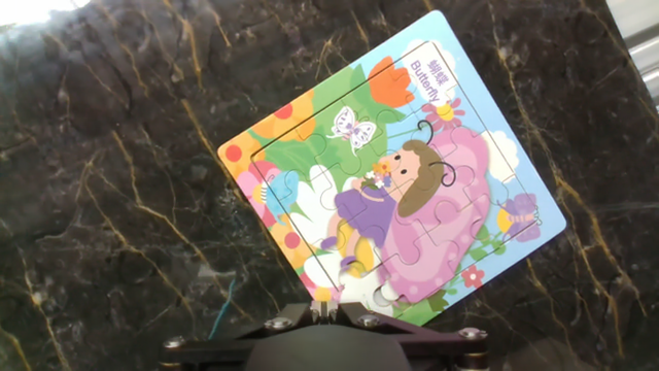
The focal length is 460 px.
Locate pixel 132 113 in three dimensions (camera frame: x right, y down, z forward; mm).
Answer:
(-109, -36, 253)

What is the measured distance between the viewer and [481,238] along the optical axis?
270mm

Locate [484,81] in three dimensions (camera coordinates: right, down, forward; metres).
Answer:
(0.087, -0.057, 0.269)

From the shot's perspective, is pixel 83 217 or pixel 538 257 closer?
pixel 83 217

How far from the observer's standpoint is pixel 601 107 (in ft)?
0.91

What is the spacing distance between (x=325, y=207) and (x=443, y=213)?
0.07 meters

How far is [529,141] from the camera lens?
272 mm

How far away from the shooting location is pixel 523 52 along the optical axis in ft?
0.89

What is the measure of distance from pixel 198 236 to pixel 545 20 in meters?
0.23

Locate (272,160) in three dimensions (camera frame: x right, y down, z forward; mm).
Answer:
(-34, -12, 258)

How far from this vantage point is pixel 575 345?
0.923ft

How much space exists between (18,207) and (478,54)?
268 mm

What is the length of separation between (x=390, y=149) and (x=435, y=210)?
0.04 metres

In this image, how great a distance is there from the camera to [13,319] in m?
0.25

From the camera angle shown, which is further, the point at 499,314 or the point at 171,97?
the point at 499,314

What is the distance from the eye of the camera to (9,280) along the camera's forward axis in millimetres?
252

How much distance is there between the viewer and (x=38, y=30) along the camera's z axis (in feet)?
0.81

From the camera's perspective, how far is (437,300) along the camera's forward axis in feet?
0.89

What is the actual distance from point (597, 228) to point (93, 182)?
0.952 feet

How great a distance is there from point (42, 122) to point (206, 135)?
0.09 meters
